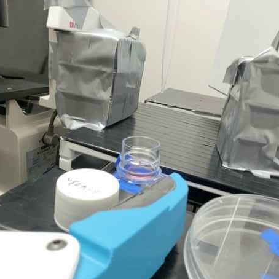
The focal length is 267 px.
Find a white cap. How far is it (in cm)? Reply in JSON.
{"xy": [86, 197], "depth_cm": 15.3}
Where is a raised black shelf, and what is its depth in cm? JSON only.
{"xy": [181, 144], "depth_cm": 34.2}
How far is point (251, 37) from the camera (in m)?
0.474
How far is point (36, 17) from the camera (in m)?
1.093
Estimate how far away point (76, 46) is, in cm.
33.8
